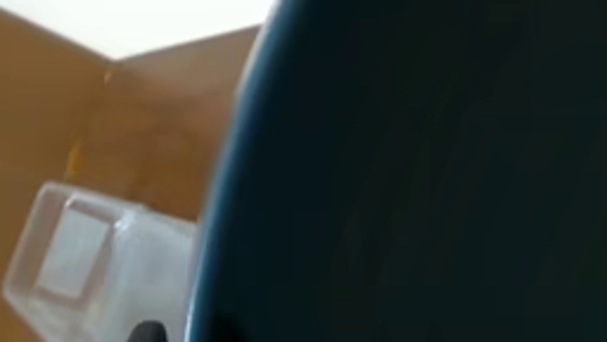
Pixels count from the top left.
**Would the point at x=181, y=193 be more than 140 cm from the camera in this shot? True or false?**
False

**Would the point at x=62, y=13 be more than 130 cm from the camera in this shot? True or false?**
False

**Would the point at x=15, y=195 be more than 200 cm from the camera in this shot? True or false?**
False

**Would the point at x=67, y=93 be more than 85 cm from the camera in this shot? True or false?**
True

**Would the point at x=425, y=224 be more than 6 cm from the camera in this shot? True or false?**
True

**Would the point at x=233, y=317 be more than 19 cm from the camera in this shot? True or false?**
False

